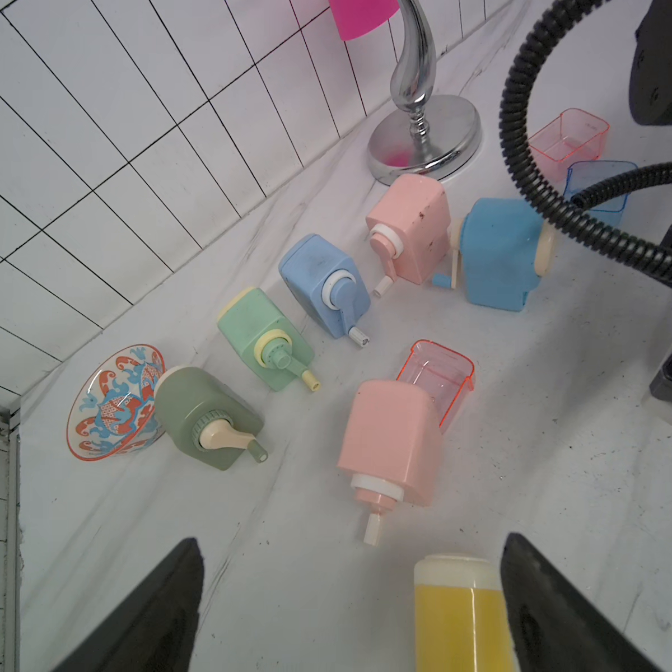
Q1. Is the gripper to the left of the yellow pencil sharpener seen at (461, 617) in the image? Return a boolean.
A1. true

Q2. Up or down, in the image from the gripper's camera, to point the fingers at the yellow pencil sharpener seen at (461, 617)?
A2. down

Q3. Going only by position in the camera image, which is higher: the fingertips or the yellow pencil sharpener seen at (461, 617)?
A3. the fingertips

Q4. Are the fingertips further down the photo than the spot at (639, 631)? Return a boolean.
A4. false

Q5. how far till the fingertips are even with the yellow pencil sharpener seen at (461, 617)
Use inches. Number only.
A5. 1.5

